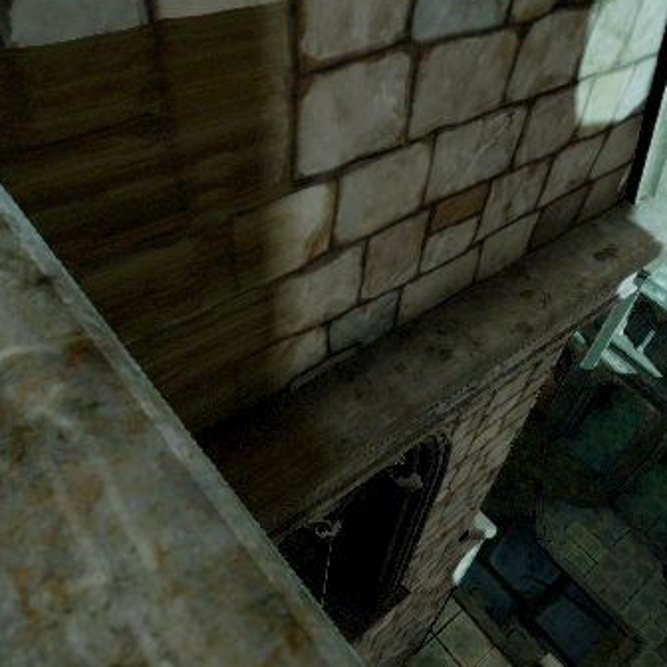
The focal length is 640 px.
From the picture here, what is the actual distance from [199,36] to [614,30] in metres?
1.80

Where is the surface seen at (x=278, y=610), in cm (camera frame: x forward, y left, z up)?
(48, 4, -21)

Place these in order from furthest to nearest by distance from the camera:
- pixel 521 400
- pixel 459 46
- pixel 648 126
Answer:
pixel 521 400 > pixel 648 126 > pixel 459 46

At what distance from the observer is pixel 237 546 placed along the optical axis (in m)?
0.51

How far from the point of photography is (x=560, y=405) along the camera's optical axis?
23.3m

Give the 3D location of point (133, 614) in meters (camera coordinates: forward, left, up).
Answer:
(0.49, 0.15, -0.21)

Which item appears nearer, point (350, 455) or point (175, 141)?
point (175, 141)

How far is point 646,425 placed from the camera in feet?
68.7

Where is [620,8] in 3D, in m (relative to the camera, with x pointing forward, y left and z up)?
(2.37, -1.11, 1.25)

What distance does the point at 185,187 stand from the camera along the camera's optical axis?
1685mm

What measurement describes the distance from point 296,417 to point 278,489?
12.6 inches

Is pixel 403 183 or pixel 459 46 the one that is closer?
pixel 459 46

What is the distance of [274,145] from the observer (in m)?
1.77

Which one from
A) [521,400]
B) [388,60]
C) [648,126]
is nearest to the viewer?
[388,60]

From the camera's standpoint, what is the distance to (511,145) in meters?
2.53

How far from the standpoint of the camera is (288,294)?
2.24m

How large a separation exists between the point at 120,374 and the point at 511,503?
24.7 meters

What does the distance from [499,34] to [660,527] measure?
25127 millimetres

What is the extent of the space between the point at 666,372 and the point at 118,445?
2193 cm

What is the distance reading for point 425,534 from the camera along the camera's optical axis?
6519mm

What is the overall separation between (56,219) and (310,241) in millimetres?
821

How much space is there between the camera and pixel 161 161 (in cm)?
160

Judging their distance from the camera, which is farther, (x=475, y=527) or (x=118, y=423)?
(x=475, y=527)
